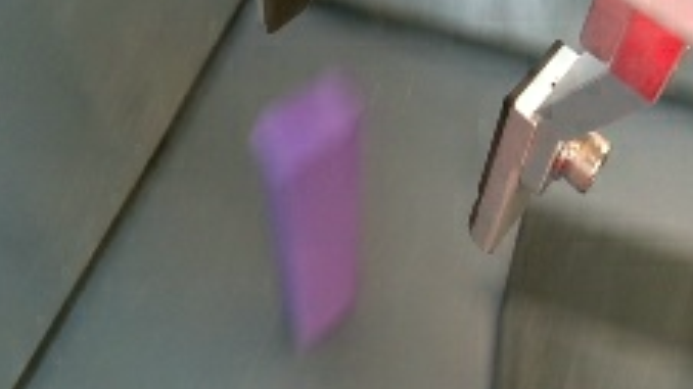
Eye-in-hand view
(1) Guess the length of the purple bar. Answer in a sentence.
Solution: I'd say 10.3 cm.
